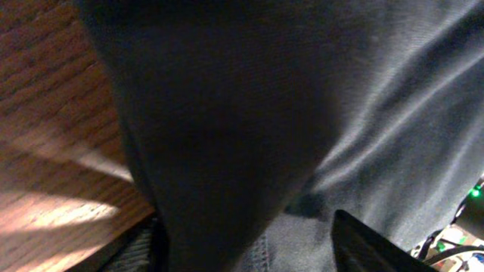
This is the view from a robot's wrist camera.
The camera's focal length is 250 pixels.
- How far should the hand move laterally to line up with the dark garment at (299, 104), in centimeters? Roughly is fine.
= right by 2
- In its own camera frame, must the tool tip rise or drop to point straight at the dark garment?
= up
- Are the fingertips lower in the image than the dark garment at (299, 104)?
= yes
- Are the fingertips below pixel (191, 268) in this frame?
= no
